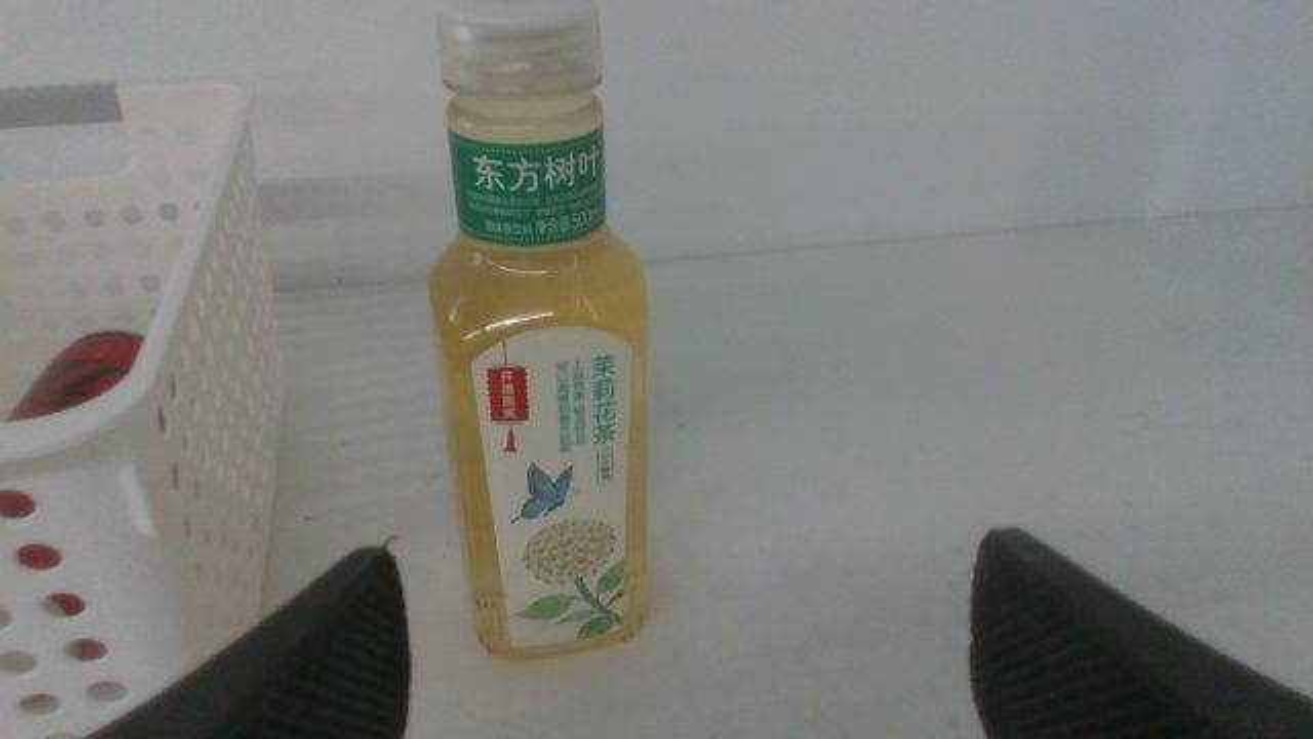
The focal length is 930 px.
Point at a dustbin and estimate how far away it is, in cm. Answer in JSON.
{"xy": [175, 413], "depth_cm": 22.7}
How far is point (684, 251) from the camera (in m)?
0.590
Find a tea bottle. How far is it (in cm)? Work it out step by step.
Pixel: (544, 358)
Opposite edges: (437, 332), (646, 323)
Size in pixels = √((646 - 437)² + (332 - 323)²) = 209 px
Physical size ≈ 5.6 cm
Distance = focal length × physical size / size in pixels = 930 × 5.6 / 209 = 24.9 cm
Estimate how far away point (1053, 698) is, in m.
0.097
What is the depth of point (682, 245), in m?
0.587
